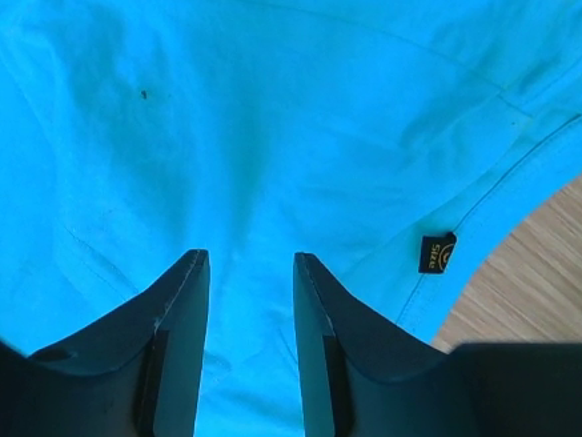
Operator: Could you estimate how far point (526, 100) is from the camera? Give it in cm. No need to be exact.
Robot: About 20 centimetres
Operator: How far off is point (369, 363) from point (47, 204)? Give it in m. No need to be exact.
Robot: About 0.16 metres
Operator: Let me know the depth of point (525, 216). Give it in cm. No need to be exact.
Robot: About 24 centimetres
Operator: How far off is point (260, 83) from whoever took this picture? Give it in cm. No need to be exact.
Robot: About 19 centimetres
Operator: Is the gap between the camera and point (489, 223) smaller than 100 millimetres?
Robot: No
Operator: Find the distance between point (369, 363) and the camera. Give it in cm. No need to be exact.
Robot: About 7 centimetres
